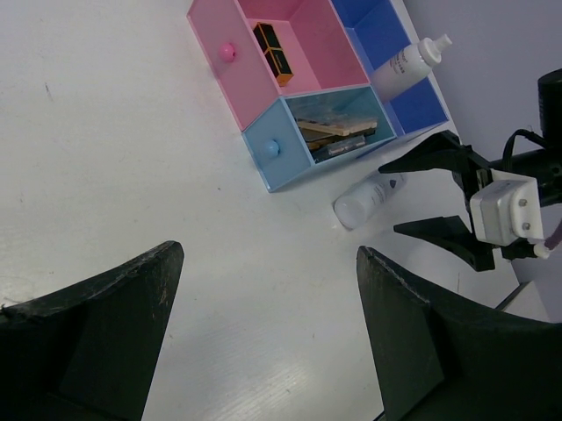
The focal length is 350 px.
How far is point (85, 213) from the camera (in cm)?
26.5
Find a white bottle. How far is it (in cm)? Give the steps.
Location: (414, 61)
Endpoints: (402, 51), (422, 79)
Size in the image = sqrt((422 - 402)^2 + (79 - 51)^2) = 34 px
Physical size ≈ 4.2 cm
Distance from the camera = focal length * physical size / size in the image = 350 * 4.2 / 34 = 43.2 cm
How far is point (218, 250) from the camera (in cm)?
32.3
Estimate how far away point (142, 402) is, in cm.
11.2
